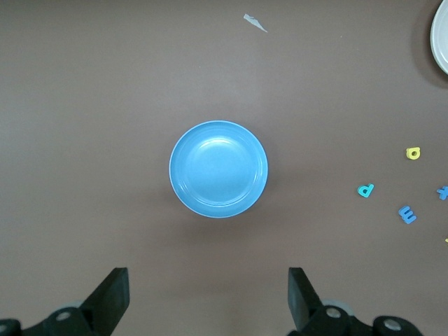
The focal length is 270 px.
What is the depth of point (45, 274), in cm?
59.3
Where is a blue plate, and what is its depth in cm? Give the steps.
Position in the image: (218, 161)
Opposite edges: (169, 169), (267, 169)
Span in pixels = 267 - 169 = 98 px
True span ~ 19.6 cm
Depth = focal length * true span / span in pixels = 270 * 19.6 / 98 = 54.0 cm
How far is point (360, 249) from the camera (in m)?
0.60
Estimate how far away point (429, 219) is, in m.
0.59
